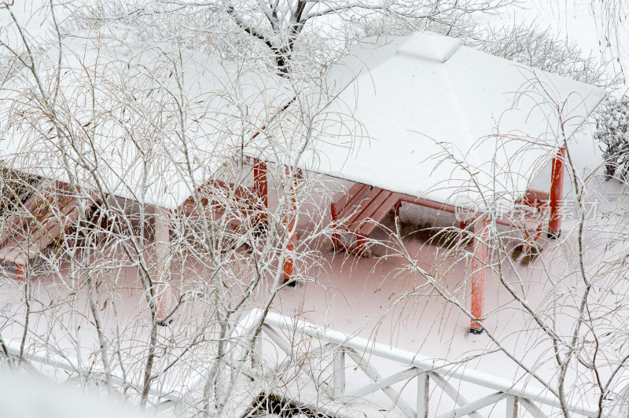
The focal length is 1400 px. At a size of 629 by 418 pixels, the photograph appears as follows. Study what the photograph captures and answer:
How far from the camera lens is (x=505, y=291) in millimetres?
17391

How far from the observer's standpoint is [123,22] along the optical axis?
2283cm

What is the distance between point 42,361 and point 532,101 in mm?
8013

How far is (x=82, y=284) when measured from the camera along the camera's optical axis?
30.5 ft

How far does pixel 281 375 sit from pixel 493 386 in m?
3.37

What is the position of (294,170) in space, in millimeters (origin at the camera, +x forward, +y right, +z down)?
(8812, -126, -239)

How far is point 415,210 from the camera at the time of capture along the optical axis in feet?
70.0

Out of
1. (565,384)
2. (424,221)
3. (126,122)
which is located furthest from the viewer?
(424,221)

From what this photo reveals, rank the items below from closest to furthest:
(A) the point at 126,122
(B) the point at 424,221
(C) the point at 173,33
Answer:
1. (A) the point at 126,122
2. (C) the point at 173,33
3. (B) the point at 424,221

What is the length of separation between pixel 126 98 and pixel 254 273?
136cm

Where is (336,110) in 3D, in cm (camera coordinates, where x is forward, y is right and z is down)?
(1631, 25, -115)

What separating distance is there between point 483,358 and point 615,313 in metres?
7.83

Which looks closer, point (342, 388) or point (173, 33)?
point (173, 33)

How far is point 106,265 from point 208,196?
2.61 ft

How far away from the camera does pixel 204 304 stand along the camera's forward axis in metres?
9.43

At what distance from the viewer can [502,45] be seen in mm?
25125

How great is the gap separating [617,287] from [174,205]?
5.78m

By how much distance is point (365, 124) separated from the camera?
15.9 metres

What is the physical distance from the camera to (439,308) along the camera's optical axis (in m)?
16.7

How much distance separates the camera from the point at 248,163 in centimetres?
1100

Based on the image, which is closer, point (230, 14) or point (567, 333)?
point (567, 333)

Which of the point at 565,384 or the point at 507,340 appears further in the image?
the point at 507,340

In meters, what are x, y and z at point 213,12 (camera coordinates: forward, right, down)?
(23.03, -1.66, -3.22)
